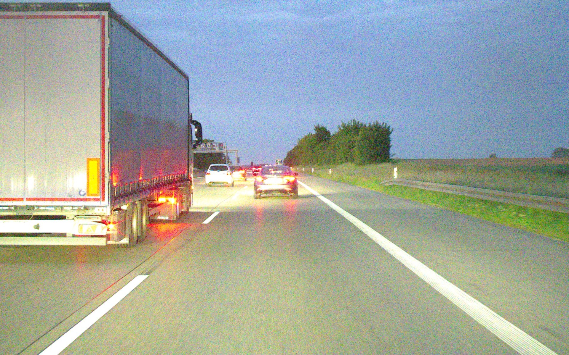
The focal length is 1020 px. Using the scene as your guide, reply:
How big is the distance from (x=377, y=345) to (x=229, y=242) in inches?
456

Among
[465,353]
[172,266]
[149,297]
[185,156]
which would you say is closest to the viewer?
[465,353]

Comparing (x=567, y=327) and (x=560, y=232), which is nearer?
(x=567, y=327)

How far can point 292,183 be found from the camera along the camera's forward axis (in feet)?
136

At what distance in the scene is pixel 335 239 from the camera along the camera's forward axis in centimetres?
2047

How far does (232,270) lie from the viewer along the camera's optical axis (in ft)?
47.8

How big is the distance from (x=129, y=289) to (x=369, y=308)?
3.22 metres

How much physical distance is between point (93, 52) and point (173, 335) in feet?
19.3

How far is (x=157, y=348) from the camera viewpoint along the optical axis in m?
8.49

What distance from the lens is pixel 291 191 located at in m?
41.5

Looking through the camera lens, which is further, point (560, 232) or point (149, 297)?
point (560, 232)

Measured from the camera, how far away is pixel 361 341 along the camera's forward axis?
348 inches

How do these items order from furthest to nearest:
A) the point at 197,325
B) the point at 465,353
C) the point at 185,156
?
1. the point at 185,156
2. the point at 197,325
3. the point at 465,353

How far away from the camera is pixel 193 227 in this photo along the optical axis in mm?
24280

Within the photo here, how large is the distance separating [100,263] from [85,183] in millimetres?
1115

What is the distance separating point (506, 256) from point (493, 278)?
3325 millimetres

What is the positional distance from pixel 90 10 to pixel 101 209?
2.70 meters

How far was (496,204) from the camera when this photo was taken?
29.7m

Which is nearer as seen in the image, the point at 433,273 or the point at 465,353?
the point at 465,353

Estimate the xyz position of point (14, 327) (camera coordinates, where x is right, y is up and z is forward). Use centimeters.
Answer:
(-253, -144, 956)

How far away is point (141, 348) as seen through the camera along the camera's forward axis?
848 cm

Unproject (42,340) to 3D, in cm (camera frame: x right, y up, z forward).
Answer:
(-211, -146, 893)

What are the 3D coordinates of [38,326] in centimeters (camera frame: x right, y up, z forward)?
(-229, -143, 954)
